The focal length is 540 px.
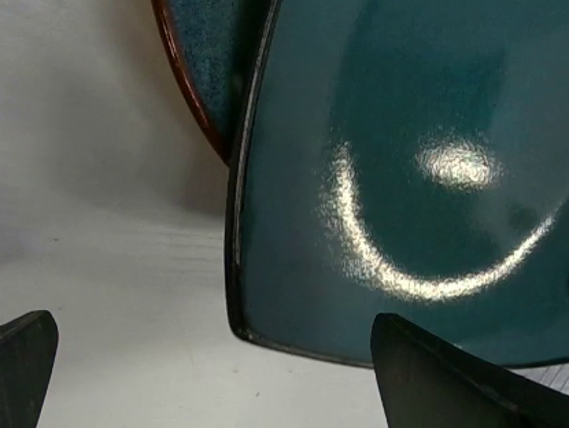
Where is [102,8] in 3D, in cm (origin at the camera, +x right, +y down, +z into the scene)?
(-5.0, -5.6, 14.7)

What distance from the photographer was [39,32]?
140 mm

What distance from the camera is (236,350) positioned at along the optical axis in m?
0.234

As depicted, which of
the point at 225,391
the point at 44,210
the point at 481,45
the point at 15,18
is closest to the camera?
the point at 15,18

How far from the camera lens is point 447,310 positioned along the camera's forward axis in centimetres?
19.6

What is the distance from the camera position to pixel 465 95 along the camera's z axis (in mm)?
182

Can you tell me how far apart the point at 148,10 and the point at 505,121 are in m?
0.123

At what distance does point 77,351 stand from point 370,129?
12.6cm

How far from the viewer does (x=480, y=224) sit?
7.84 inches

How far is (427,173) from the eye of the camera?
0.183 m

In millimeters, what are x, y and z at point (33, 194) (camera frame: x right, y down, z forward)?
(-75, -6, 154)

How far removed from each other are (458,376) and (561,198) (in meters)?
0.144

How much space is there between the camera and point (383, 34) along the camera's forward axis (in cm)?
15.9

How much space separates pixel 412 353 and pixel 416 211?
0.250 feet

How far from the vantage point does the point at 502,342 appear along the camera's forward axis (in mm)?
209

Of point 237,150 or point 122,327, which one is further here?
point 122,327

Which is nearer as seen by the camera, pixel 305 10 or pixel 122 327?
pixel 305 10

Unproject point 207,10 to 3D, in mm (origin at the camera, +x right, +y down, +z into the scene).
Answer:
(-19, -49, 134)

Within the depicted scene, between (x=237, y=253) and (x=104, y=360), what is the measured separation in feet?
0.282

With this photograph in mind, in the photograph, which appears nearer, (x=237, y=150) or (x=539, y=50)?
(x=237, y=150)

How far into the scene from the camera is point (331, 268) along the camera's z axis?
6.56 inches

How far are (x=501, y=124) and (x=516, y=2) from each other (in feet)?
0.124

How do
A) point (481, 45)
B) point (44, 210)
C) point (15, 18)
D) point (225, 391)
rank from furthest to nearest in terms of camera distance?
point (225, 391) > point (481, 45) > point (44, 210) > point (15, 18)
